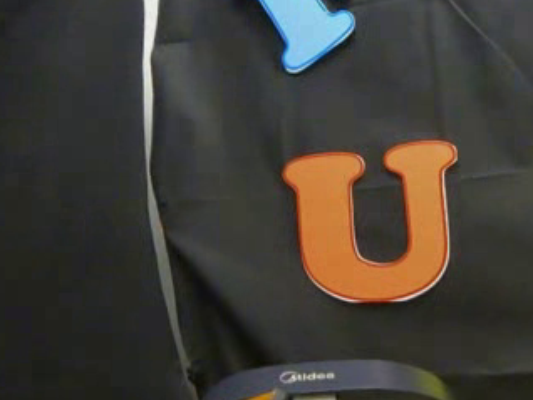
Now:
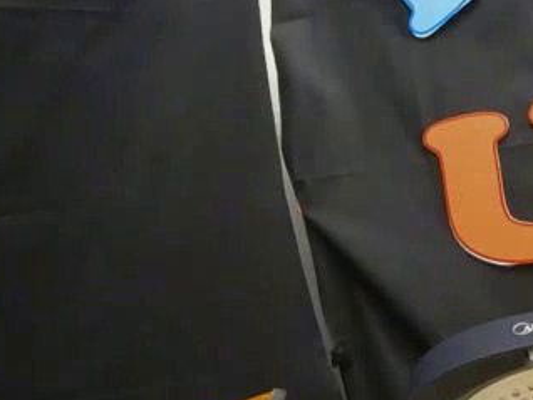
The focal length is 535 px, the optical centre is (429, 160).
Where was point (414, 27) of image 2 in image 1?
[287, 62]
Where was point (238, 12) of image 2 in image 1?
[123, 31]
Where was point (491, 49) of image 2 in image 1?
[357, 90]
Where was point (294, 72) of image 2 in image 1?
[169, 95]
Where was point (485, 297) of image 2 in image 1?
[332, 330]
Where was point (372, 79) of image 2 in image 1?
[242, 109]
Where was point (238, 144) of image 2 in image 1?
[109, 162]
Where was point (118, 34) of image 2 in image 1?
[7, 46]
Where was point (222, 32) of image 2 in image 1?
[106, 51]
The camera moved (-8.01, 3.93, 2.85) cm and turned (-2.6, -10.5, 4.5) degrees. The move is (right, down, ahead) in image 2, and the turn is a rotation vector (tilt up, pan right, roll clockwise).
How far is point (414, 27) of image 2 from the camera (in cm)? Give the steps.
Same point in image 1: (287, 62)
Lens distortion: too large to triangulate
Depth ≈ 97.6 cm
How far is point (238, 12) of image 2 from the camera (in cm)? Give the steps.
Same point in image 1: (123, 31)
Lens distortion: too large to triangulate
Depth ≈ 101.7 cm
